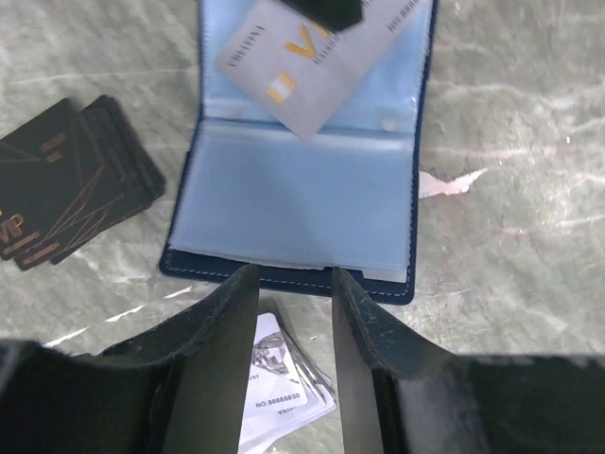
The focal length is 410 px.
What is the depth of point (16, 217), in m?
0.215
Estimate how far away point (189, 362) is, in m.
0.067
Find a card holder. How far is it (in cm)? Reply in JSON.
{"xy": [294, 205], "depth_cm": 17.3}
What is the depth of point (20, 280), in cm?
23.1
